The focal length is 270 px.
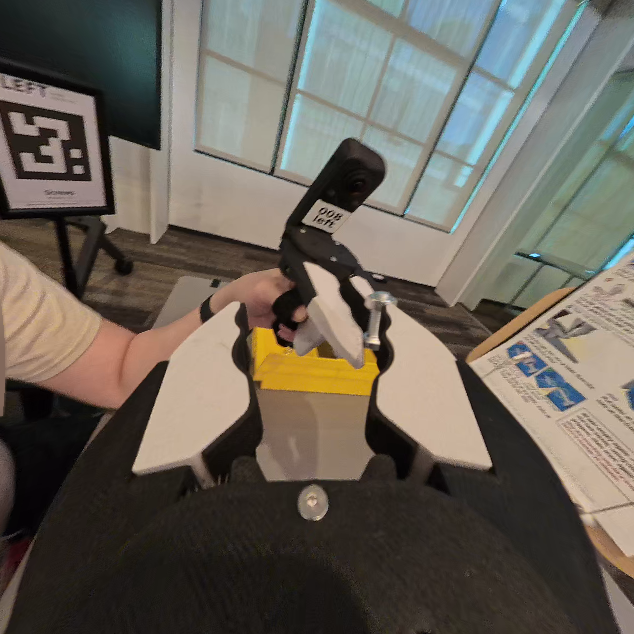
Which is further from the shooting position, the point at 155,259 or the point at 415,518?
the point at 155,259

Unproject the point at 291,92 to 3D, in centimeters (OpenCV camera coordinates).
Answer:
(-22.2, -195.2, 231.1)

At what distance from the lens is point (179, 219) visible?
8.708 feet

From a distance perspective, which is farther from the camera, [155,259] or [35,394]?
[155,259]

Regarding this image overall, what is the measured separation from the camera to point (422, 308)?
304.9 cm

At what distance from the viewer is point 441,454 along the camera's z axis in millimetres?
62

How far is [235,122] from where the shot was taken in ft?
7.72

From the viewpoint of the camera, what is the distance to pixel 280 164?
2.60 metres

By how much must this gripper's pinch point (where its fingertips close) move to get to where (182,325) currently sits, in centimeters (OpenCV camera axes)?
(-17.1, 1.7, 19.6)

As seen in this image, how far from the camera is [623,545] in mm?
287

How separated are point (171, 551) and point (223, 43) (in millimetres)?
3056

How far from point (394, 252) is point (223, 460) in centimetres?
342.9

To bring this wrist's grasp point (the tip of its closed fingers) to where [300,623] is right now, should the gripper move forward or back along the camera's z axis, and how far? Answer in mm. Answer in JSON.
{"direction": "back", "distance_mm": 108}

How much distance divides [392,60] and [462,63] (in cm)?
66.6

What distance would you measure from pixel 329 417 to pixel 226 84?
283.3cm

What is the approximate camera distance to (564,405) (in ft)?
1.25

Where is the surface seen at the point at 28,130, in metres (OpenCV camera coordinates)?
(-0.635, -0.409, 0.585)

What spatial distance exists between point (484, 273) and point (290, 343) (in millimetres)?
3735

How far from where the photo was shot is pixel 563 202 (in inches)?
132.19

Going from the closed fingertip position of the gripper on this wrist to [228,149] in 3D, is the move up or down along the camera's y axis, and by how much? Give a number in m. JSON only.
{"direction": "up", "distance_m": 1.537}

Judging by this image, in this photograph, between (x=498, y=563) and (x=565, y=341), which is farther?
(x=565, y=341)

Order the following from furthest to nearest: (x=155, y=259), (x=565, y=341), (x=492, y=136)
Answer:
(x=492, y=136) > (x=155, y=259) > (x=565, y=341)

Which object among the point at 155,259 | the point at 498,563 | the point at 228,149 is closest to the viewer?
the point at 498,563

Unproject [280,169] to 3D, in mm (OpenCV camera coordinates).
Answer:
(-357, -1454, 2629)

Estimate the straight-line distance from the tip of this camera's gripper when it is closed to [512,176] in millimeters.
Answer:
3757

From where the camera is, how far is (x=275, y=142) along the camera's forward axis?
249.5cm
